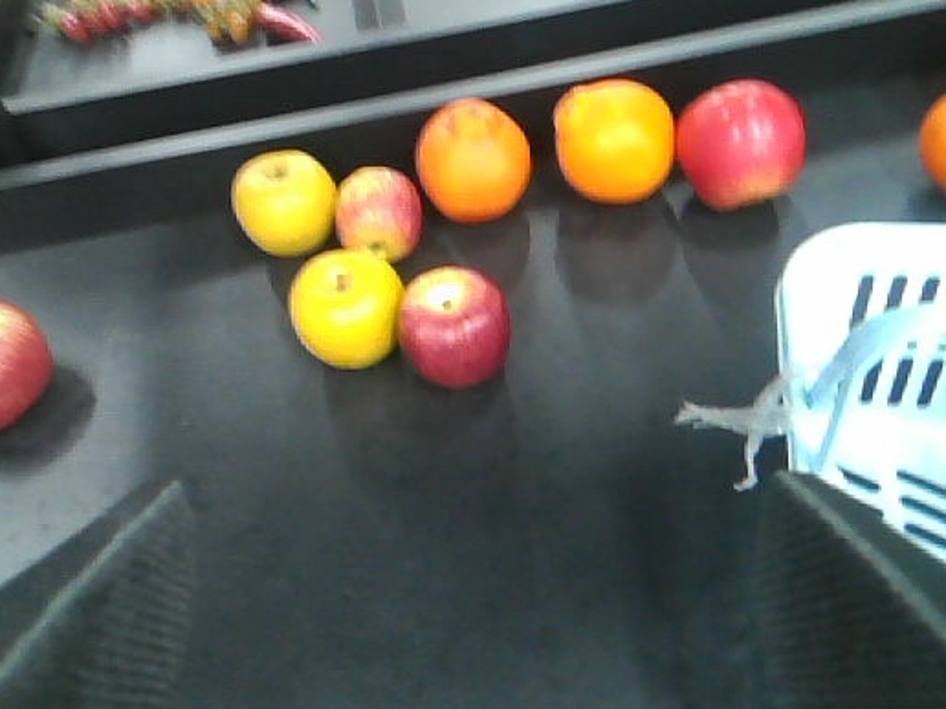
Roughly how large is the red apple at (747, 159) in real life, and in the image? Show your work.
Real size: about 9.0 cm
Edge pixels: (723, 85), (761, 200)
Size in the image = sqrt((761 - 723)^2 + (200 - 85)^2) = 121 px
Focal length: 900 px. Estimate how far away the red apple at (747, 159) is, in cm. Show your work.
Depth = focal length * real size / size in the image = 900 * 9.0 / 121 = 66.9 cm
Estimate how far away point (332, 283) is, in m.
0.62
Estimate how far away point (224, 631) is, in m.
0.53
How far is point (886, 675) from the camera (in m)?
0.09
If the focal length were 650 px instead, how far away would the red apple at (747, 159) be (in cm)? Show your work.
Depth = focal length * real size / size in the image = 650 * 9.0 / 121 = 48.3 cm
